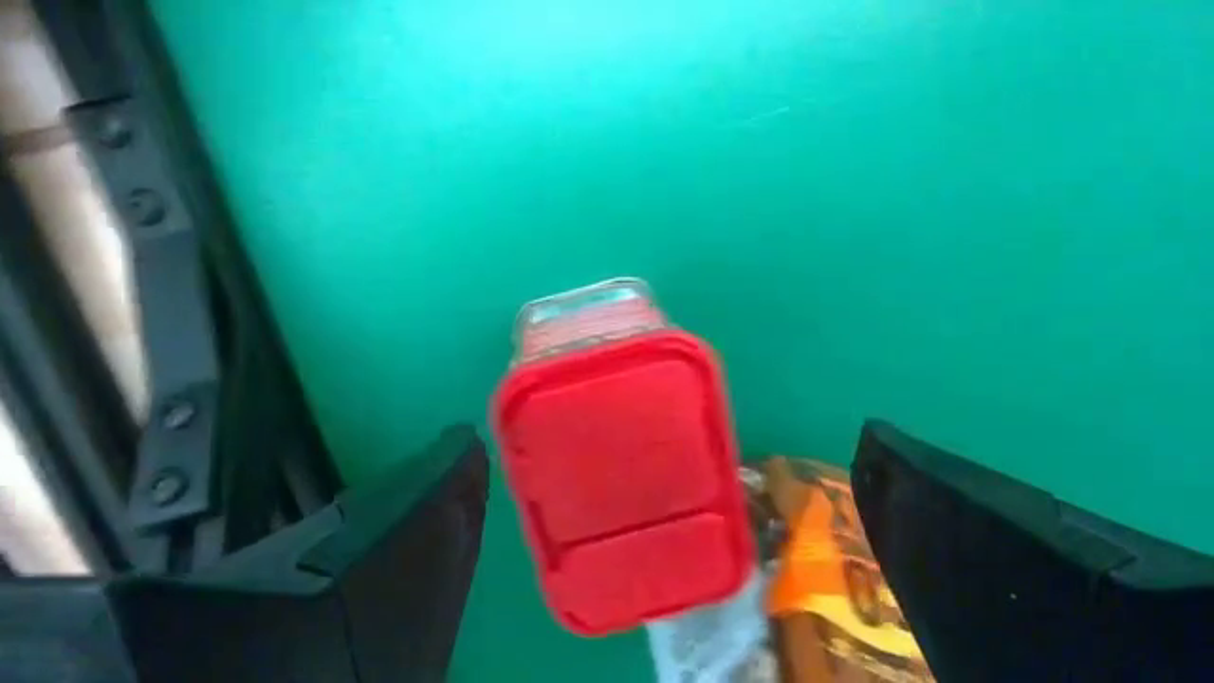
Quick check: width of the red lid at (x=613, y=424)?
1) 1.2 centimeters 2) 4.7 centimeters 3) 2.4 centimeters
2
